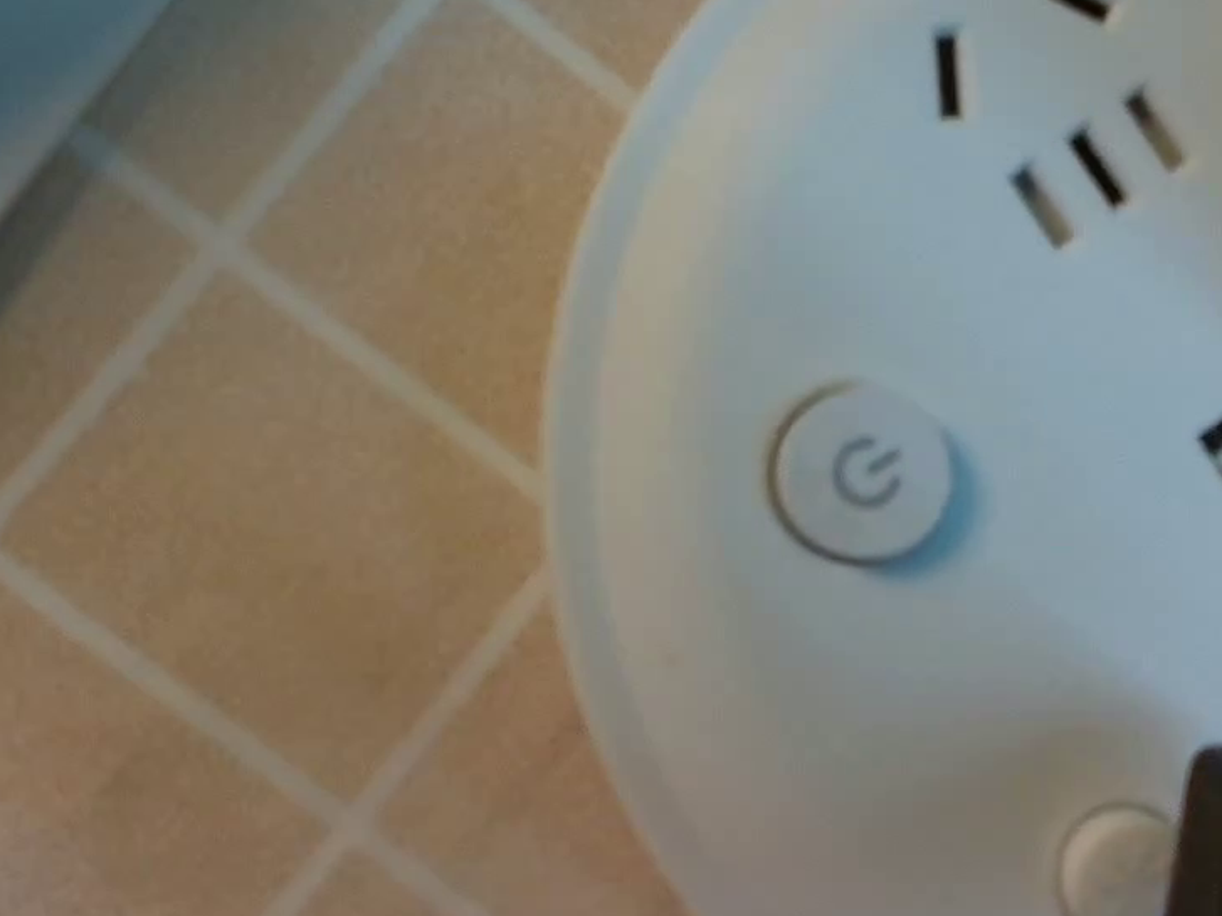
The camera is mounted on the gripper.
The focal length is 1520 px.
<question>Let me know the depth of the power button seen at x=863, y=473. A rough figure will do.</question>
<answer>Roughly 0.13 m from the viewpoint.</answer>
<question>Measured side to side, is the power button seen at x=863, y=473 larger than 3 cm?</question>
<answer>no</answer>
